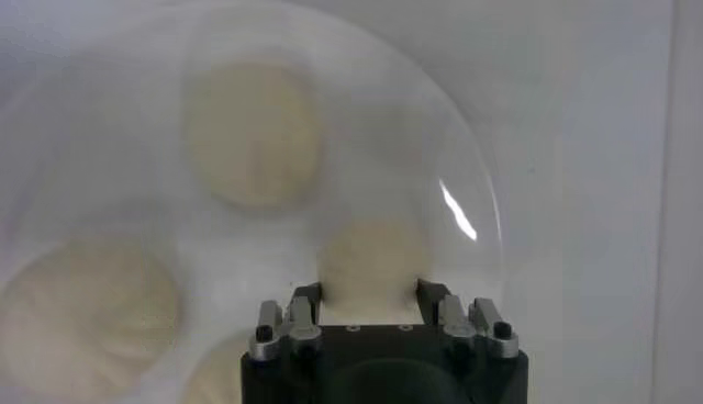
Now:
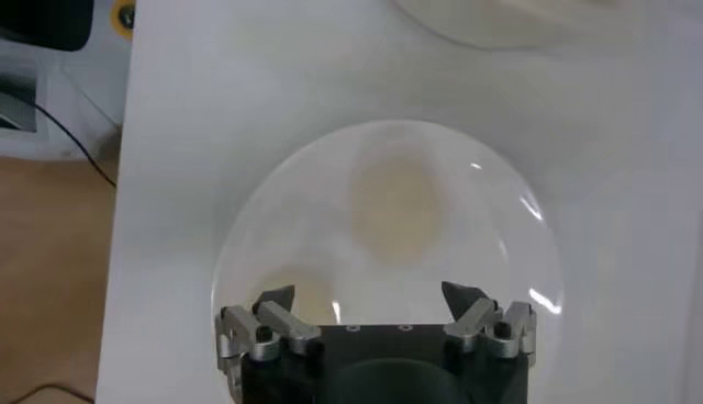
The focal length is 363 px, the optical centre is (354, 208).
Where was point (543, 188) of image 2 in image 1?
[481, 105]
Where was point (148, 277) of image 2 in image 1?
out of view
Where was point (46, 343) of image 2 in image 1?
out of view
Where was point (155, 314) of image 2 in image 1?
out of view
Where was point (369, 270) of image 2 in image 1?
[231, 232]
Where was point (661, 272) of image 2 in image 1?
[638, 212]
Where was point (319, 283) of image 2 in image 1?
[150, 257]
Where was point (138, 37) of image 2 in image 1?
out of view
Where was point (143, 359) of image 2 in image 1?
out of view
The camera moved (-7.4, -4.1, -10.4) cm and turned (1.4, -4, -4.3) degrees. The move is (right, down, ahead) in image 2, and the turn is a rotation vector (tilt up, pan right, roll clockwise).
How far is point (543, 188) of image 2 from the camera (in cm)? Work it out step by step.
Match in image 1: (481, 105)
Lens distortion: small
Corrected for the turn = (481, 105) rotated by (-1.4, 4, 4.3) degrees = (517, 123)
Disparity in y = 123 − 188 = -65 px
Pixels from centre = 123 − 208 = -85 px
Depth = (focal length × move down − pixels from centre × move ahead) / disparity = (363 × (-4.1) − (-85) × (-10.4)) / (-65) = (-1488.3 − 884) / (-65) = -2372.3 / (-65) = 36.5 cm
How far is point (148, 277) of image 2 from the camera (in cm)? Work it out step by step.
Match in image 1: out of view, so can't triangulate
Estimated depth ≈ 29.4 cm
